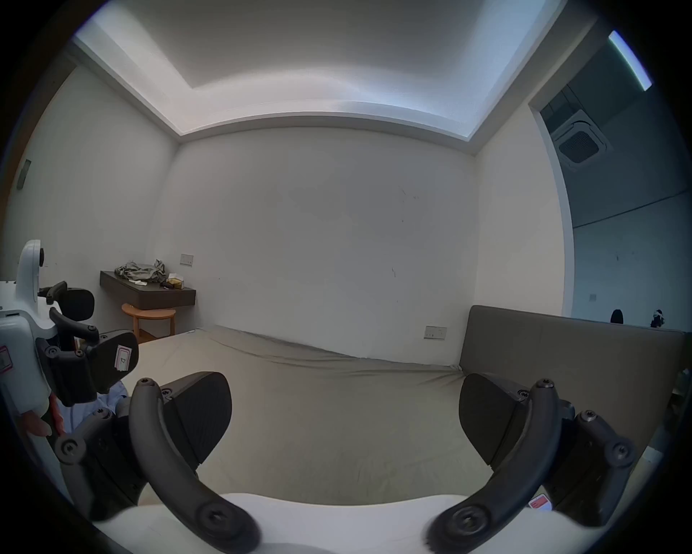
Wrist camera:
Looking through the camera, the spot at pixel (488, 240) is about 4.2 ft away.
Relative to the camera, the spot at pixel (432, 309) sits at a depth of 4.6 ft.
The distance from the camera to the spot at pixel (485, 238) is 4.3 ft.
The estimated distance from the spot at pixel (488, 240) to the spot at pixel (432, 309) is 2.3 ft.
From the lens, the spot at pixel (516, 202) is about 3.1 ft away.
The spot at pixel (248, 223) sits 4.9 ft from the camera.
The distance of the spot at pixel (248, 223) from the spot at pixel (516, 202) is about 6.4 ft.
